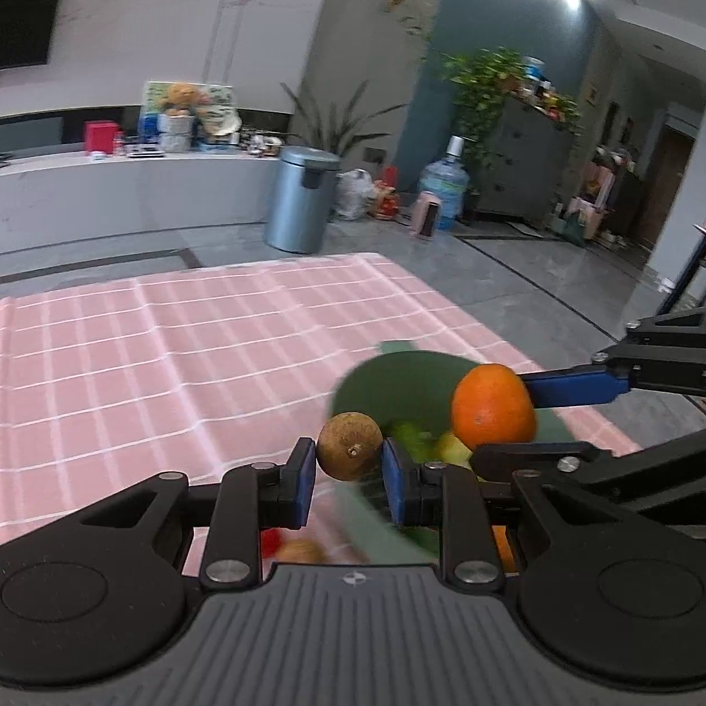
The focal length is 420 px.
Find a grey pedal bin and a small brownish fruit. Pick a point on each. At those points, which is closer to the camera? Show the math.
Grey pedal bin: at (300, 198), depth ≈ 147.8 cm
Small brownish fruit: at (302, 550), depth ≈ 22.7 cm
Compare the depths: 22.7 < 147.8
Answer: small brownish fruit
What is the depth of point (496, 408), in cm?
15.7
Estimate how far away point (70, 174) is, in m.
1.14
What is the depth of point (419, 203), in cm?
210.3
